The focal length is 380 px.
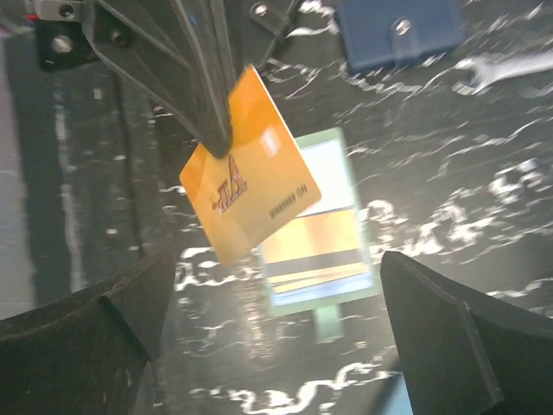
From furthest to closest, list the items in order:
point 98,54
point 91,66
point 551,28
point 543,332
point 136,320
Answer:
point 91,66 > point 551,28 > point 98,54 > point 136,320 > point 543,332

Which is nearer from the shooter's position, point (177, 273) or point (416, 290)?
point (416, 290)

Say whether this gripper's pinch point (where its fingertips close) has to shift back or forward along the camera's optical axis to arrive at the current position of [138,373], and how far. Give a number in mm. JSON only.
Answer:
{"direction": "back", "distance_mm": 37}

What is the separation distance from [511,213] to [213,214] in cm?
28.7

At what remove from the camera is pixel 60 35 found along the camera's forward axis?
417 mm

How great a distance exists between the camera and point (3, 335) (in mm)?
69

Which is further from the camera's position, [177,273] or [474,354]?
[177,273]

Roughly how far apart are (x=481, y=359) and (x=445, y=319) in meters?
0.02

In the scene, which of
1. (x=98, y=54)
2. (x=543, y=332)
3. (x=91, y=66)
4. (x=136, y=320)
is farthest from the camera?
(x=91, y=66)

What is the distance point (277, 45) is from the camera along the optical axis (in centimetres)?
37.8

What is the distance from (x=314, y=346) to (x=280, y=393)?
0.05 meters

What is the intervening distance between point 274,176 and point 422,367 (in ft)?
0.25

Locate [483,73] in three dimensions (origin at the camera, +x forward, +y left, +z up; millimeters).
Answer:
(343, -192, 125)

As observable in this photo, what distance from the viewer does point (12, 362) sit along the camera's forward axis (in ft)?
0.20

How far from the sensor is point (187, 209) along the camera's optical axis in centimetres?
37.4

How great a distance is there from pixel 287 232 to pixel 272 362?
0.399ft

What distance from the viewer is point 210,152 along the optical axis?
155 mm

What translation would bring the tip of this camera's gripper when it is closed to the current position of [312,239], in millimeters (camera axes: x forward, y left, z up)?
(194, -32, -8)

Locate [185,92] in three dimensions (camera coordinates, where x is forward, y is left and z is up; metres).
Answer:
(0.154, 0.037, 0.047)

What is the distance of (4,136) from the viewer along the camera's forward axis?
41.4cm

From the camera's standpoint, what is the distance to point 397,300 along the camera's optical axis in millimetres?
128

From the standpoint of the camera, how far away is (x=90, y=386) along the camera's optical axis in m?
0.08

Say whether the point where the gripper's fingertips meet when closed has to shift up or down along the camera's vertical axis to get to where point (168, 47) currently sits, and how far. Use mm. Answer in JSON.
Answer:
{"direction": "up", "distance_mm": 83}

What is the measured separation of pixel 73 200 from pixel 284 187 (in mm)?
338

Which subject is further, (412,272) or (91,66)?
(91,66)

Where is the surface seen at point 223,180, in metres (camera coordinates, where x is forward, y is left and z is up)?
(0.159, 0.022, 0.011)

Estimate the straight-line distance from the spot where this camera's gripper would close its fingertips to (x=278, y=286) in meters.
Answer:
0.20
